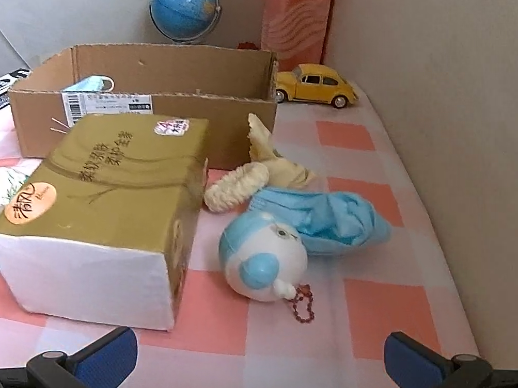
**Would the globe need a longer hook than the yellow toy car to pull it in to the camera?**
Yes

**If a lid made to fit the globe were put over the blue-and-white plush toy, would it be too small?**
No

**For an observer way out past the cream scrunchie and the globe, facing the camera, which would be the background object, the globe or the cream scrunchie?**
The cream scrunchie

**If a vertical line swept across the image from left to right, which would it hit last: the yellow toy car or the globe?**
The yellow toy car

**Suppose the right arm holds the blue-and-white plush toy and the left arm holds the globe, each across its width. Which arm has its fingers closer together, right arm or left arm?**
Right arm

